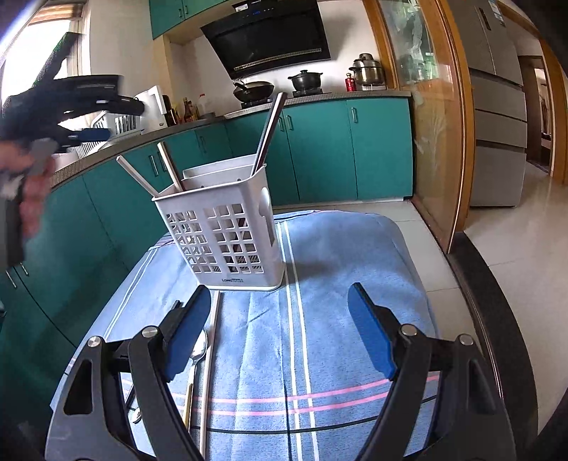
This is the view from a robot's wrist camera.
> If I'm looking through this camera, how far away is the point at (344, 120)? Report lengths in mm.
1213
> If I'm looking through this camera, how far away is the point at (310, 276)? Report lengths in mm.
295
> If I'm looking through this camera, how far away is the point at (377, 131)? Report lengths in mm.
1196
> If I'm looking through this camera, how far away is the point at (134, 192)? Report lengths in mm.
694
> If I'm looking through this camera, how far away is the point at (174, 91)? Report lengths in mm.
1386
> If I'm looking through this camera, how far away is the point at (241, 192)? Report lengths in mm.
217
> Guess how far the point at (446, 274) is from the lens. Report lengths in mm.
785
